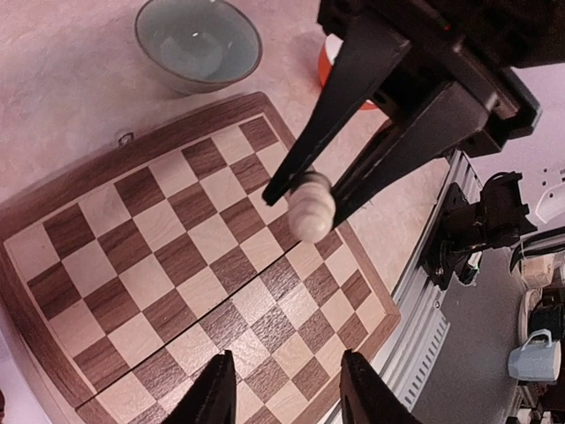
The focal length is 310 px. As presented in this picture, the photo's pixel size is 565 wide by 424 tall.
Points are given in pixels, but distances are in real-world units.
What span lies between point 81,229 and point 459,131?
0.735 feet

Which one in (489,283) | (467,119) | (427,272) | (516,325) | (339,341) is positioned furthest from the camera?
(516,325)

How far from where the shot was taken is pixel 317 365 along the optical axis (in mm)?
251

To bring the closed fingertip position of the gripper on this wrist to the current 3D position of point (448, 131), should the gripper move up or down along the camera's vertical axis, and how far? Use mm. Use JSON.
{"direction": "up", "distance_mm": 77}

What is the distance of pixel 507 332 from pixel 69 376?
71.8 cm

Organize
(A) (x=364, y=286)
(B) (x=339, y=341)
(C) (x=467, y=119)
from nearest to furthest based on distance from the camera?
(C) (x=467, y=119), (B) (x=339, y=341), (A) (x=364, y=286)

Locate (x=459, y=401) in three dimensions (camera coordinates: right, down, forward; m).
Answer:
(0.276, 0.297, 0.373)

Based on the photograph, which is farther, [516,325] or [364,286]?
[516,325]

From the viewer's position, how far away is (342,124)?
0.100m

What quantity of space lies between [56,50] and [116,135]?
0.399ft

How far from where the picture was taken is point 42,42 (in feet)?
0.697

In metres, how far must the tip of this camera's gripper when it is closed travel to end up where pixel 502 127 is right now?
0.124

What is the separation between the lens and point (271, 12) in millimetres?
386

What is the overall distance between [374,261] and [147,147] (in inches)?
10.68

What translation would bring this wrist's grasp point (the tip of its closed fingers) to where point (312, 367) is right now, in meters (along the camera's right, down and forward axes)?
(0.024, 0.084, 0.154)

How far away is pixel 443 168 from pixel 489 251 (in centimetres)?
20.0

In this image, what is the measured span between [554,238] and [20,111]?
890 mm

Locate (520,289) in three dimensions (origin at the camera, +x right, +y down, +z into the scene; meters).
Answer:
(0.570, 0.185, 0.585)

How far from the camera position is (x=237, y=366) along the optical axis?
217mm

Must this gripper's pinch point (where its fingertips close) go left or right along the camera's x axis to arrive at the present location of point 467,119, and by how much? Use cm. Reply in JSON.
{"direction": "right", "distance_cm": 5.9}

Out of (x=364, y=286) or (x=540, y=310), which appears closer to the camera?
(x=364, y=286)

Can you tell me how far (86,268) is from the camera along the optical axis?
0.595ft

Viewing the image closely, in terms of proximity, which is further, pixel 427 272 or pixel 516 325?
pixel 516 325

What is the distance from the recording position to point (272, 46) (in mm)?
365

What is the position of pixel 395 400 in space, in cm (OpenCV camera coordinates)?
(2.7, 4.5, 6.3)

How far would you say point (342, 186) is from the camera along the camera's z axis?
106 mm

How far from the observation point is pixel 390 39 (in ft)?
0.286
